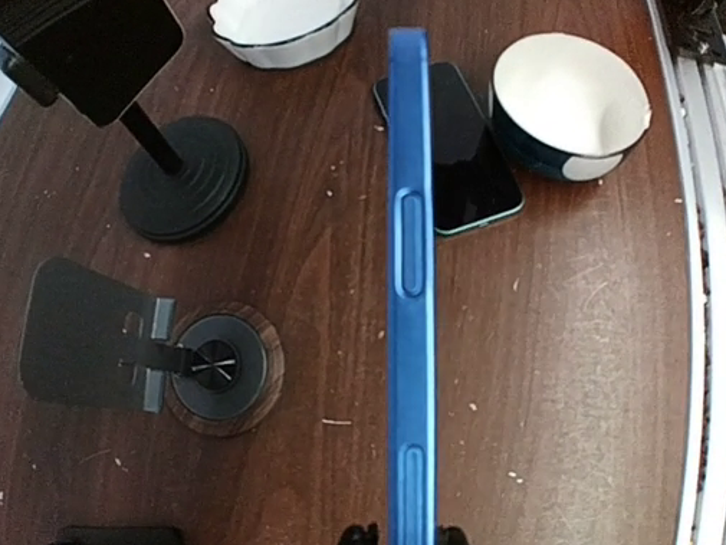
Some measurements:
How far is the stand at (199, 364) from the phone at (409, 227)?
26.8 cm
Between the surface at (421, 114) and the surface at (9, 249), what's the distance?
46.1 cm
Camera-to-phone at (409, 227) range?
7.7 cm
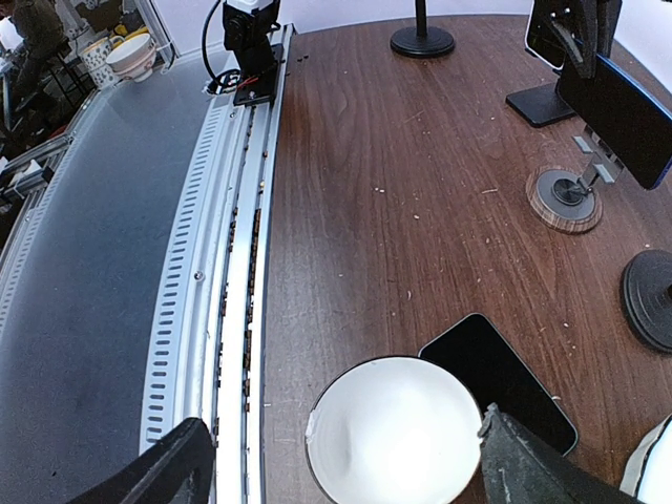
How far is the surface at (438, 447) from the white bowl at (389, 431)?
3.4 cm
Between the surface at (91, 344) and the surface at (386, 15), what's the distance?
78.4 cm
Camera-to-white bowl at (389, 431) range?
20.8 cm
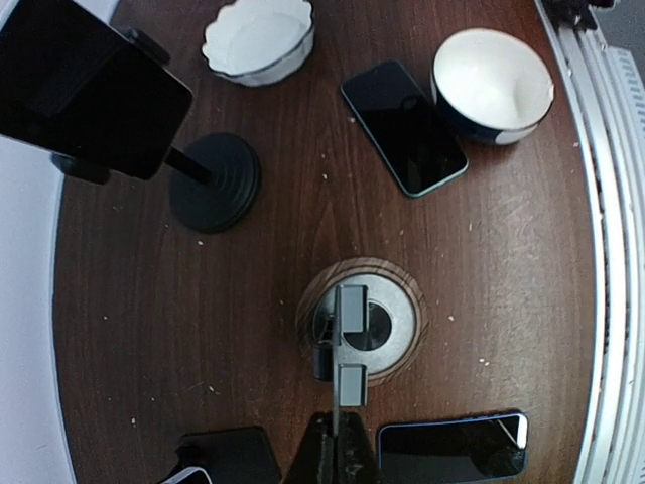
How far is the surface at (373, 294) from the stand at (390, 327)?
2.5 cm
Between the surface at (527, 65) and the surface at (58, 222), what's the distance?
64.0 cm
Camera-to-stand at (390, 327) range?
22.4 cm
